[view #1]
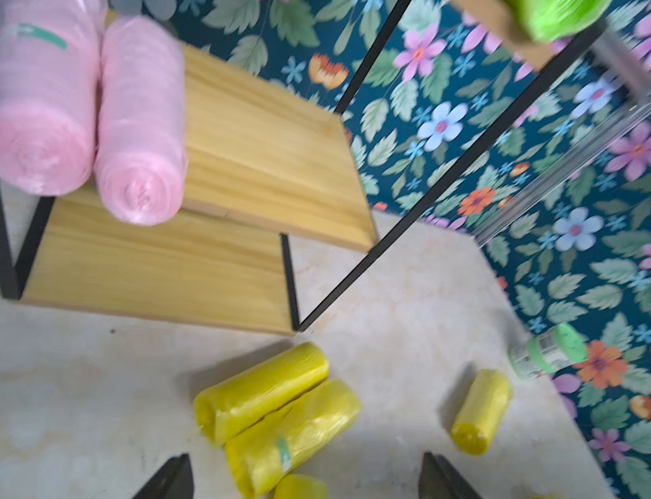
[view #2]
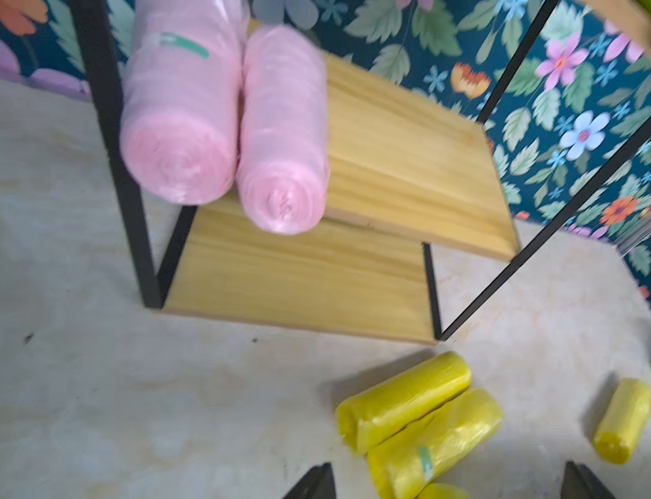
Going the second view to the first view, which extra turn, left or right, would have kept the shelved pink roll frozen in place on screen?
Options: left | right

left

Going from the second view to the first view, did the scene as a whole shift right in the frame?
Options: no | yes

no

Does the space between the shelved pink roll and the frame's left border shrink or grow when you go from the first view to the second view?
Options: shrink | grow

grow

